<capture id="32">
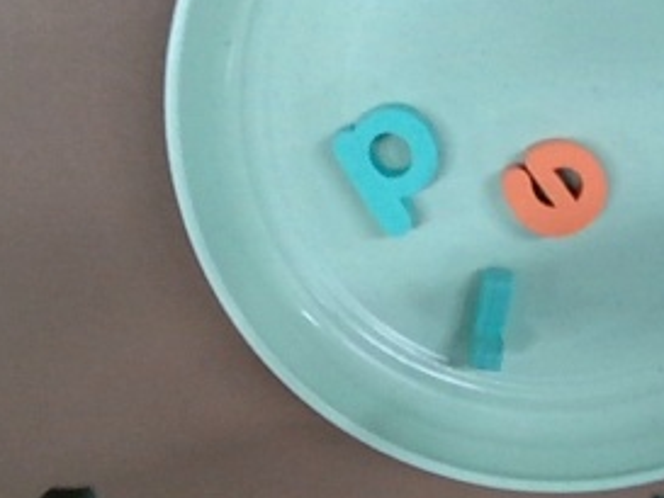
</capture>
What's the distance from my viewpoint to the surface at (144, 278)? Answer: 269 millimeters
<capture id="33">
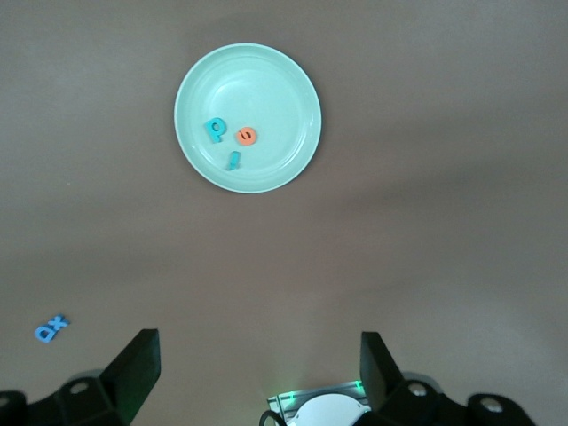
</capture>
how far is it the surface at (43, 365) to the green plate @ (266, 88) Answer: 642 millimeters
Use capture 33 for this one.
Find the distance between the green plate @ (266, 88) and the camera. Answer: 471 millimeters
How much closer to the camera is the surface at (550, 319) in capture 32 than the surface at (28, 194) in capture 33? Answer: 256 millimeters
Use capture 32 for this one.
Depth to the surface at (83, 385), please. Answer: 281 millimeters
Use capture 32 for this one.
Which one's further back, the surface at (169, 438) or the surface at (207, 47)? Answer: the surface at (169, 438)
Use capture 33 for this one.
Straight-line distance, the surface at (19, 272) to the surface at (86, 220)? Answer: 156 millimeters
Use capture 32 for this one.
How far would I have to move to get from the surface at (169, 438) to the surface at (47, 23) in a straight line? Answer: 121 millimeters
